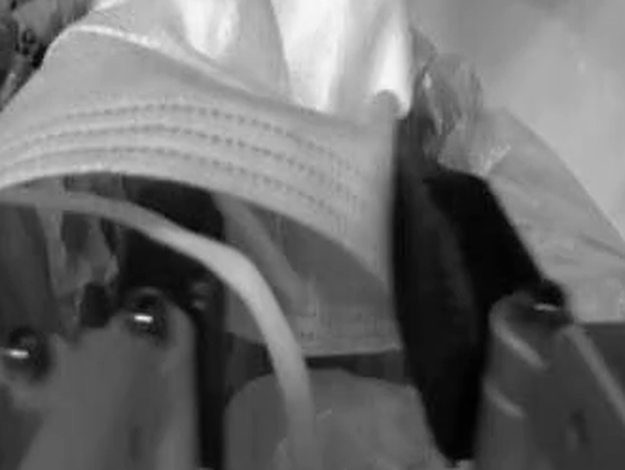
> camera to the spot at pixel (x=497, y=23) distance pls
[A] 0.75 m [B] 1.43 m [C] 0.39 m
C
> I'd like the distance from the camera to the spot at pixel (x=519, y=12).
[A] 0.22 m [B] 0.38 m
B
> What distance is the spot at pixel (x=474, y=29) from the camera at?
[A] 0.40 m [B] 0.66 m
A
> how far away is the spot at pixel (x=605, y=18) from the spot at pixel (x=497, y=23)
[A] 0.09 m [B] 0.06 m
B
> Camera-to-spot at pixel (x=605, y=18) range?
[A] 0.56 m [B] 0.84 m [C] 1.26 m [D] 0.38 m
D
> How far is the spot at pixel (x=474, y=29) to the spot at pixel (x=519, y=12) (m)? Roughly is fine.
0.03 m.
